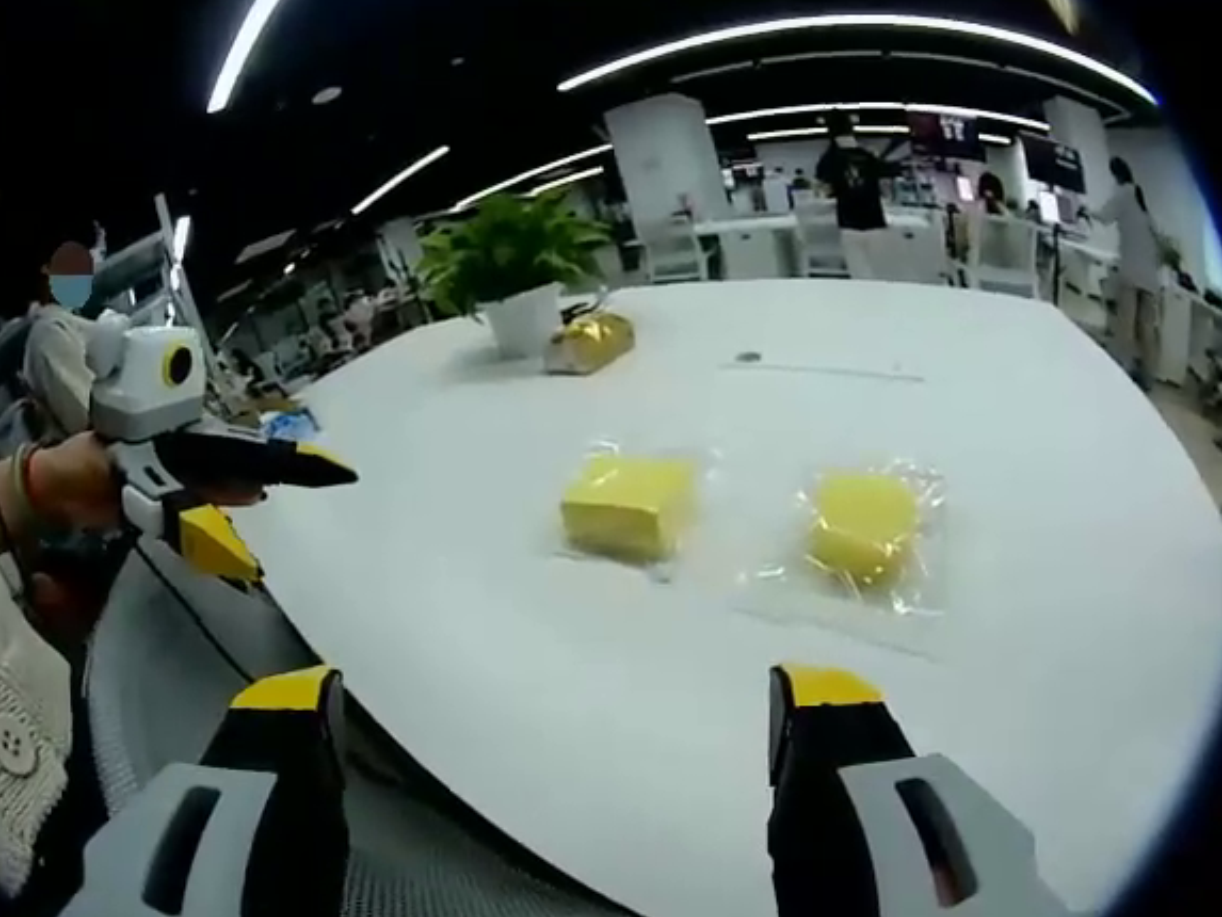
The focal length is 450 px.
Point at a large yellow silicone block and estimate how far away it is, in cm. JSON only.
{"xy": [630, 504], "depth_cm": 31.1}
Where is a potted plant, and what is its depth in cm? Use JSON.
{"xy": [497, 265], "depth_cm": 73.0}
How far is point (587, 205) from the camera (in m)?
4.694
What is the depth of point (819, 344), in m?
0.559
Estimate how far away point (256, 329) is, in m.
4.519
